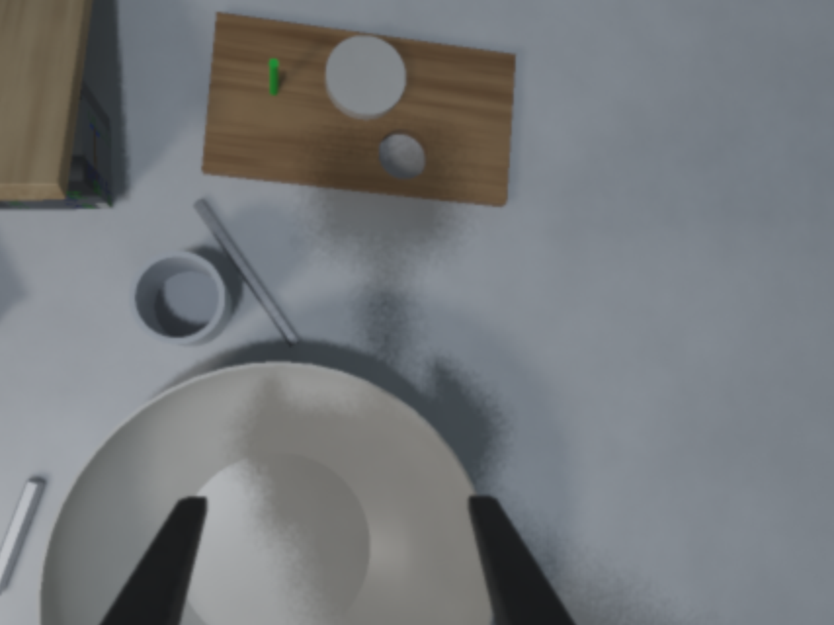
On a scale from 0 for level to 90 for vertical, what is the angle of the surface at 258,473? 0°
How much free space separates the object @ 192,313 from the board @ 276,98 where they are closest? 0.046 m
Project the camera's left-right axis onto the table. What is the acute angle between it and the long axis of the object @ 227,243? 55°
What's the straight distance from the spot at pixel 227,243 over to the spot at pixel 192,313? 0.038 m
